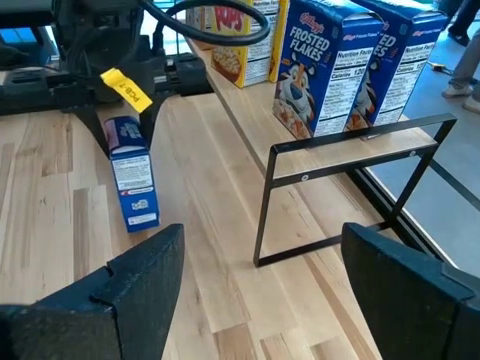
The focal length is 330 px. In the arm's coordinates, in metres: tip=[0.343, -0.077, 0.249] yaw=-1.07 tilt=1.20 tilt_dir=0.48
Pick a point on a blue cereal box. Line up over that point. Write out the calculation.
Blue cereal box: pixel (131, 163)
Going straight down, the gripper lands: below the picture
Error right in the picture ≈ -0.114 m
Error up in the picture ≈ 0.196 m
Picture right, in the arm's axes = (cos(yaw), sin(yaw)) = (cos(-1.07), sin(-1.07)) = (0.480, -0.877)
Picture up, in the arm's axes = (-sin(yaw), cos(yaw)) = (0.877, 0.480)
Move = error right × picture right + error up × picture up = -0.114 × (0.480, -0.877) + 0.196 × (0.877, 0.480) = (0.117, 0.194) m
Goal = tip + move = (0.343, -0.077) + (0.117, 0.194) = (0.460, 0.117) m
Length of the move = √(0.117² + 0.194²) = 0.227 m
Lined up before the move (within 0.02 m)? 0.227 ≥ 0.02, so no
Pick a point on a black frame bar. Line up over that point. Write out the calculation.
Black frame bar: pixel (388, 206)
Going straight down, the gripper lands: below the picture
Error right in the picture ≈ 0.216 m
Error up in the picture ≈ 0.245 m
Picture right, in the arm's axes = (cos(yaw), sin(yaw)) = (cos(-1.07), sin(-1.07)) = (0.480, -0.877)
Picture up, in the arm's axes = (-sin(yaw), cos(yaw)) = (0.877, 0.480)
Move = error right × picture right + error up × picture up = 0.216 × (0.480, -0.877) + 0.245 × (0.877, 0.480) = (0.319, -0.072) m
Goal = tip + move = (0.343, -0.077) + (0.319, -0.072) = (0.662, -0.149) m
Length of the move = √(0.319² + (-0.072)²) = 0.327 m
Lined up before the move (within 0.02 m)? 0.327 ≥ 0.02, so no
